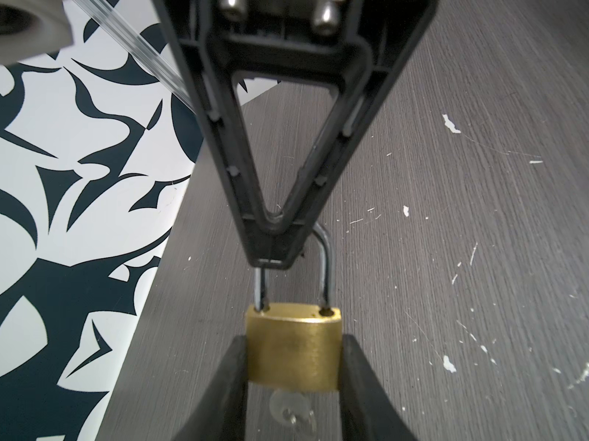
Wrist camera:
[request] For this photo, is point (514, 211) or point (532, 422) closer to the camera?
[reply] point (532, 422)
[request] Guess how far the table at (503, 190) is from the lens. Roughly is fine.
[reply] ~9 inches
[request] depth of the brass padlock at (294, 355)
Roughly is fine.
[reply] ~4 inches
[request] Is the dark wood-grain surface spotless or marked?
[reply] It is marked with several pale chips and scratches.
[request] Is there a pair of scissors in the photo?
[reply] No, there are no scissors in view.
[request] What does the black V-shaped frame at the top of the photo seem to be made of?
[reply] Black plastic
